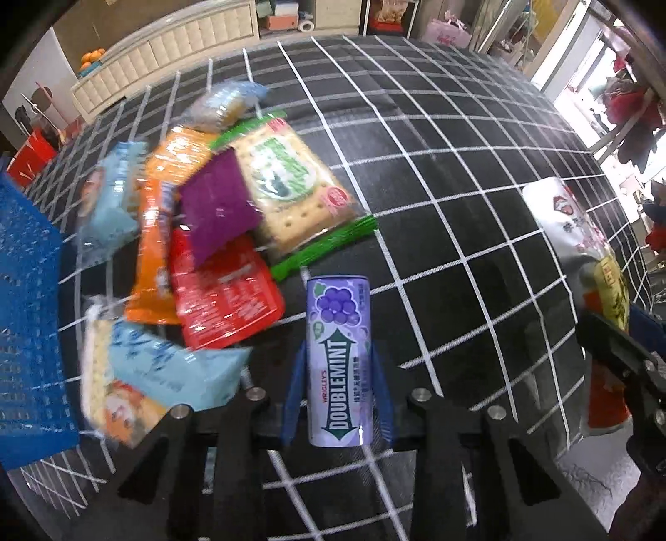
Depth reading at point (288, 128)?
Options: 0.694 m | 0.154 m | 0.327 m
0.154 m

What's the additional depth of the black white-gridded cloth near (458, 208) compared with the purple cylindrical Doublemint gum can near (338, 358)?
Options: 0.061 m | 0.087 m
0.061 m

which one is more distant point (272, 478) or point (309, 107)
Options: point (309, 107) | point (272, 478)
point (309, 107)

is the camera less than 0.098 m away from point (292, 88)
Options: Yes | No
No

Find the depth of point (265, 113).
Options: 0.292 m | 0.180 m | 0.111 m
0.180 m

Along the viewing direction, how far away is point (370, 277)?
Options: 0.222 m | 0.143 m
0.143 m

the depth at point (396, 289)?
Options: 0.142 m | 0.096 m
0.142 m

